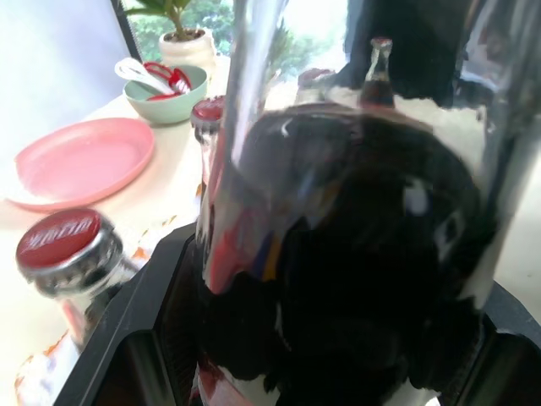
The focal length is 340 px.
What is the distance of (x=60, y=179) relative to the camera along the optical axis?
0.424 metres

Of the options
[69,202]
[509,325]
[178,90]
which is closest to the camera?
[509,325]

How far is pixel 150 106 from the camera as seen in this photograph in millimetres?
487

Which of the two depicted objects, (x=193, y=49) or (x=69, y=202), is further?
(x=193, y=49)

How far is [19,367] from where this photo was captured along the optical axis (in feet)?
0.781

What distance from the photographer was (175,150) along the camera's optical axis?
464 millimetres

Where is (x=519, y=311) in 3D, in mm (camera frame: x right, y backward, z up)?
(48, -64, -21)

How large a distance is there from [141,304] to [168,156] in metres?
0.418

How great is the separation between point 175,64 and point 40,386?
1.615 ft

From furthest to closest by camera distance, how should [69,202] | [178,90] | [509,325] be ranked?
[178,90], [69,202], [509,325]

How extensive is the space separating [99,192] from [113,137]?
0.125m

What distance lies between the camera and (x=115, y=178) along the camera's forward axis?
42.0 centimetres

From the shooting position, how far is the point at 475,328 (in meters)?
0.064

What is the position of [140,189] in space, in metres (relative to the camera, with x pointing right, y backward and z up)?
(-0.159, -0.408, 0.019)

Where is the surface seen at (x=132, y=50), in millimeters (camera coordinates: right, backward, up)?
(-304, -725, 339)

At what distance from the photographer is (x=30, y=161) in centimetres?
46.0

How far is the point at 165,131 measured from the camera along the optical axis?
504 mm

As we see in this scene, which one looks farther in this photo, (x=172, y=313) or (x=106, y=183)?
(x=106, y=183)

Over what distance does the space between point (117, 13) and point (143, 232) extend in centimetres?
55.0

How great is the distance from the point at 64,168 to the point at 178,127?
168 millimetres

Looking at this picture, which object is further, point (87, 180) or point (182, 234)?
point (87, 180)

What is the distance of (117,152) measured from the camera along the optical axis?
1.497 ft
